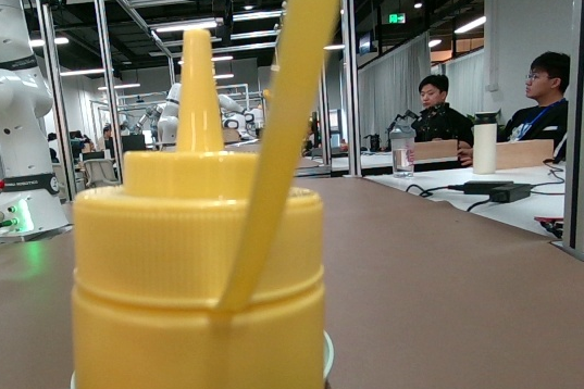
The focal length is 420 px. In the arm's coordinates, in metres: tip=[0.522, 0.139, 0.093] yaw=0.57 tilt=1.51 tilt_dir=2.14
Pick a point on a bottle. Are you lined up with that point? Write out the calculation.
Bottle: pixel (197, 278)
Going straight down, the gripper lands: below the image
Gap right in the image ≈ 0.009 m
Gap up in the image ≈ -0.077 m, ignoring height (the point only appears above the landing spot because of the viewpoint)
Image right, in the arm's axes = (cos(yaw), sin(yaw)) = (cos(0.57), sin(0.57)) = (0.842, 0.540)
Image up, in the arm's axes = (-sin(yaw), cos(yaw)) = (-0.540, 0.842)
Move = gap right * image right + gap up * image up = 0.009 * (0.842, 0.540) + (-0.077) * (-0.540, 0.842) = (0.049, -0.060) m
Target = tip + move = (0.522, 0.139) + (0.049, -0.060) = (0.571, 0.079) m
Distance to move = sqrt(0.049^2 + (-0.060)^2) = 0.077 m
Lined up (within 0.02 m)? 0.077 >= 0.02, so no
